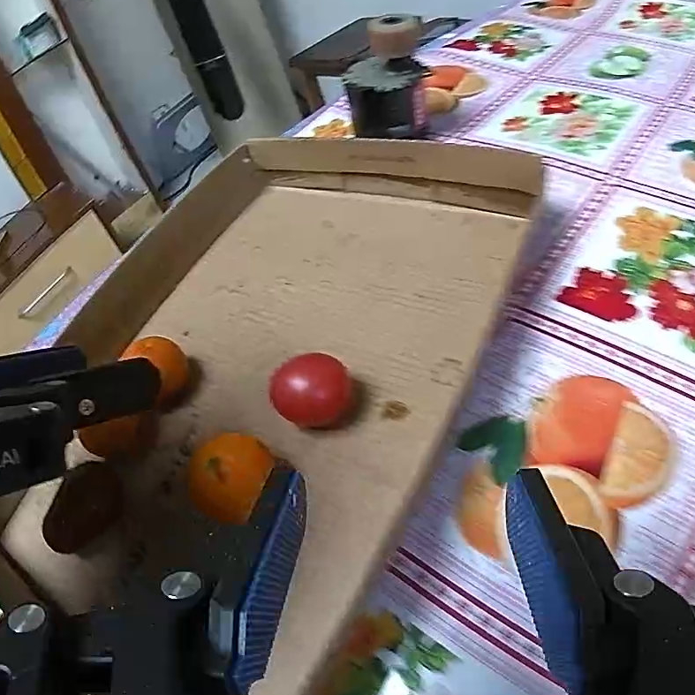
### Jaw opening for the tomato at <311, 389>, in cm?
3.3 cm

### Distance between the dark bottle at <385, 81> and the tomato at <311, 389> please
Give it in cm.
23.1 cm

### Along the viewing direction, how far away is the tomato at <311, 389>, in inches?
8.2 in

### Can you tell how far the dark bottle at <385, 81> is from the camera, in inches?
13.2 in

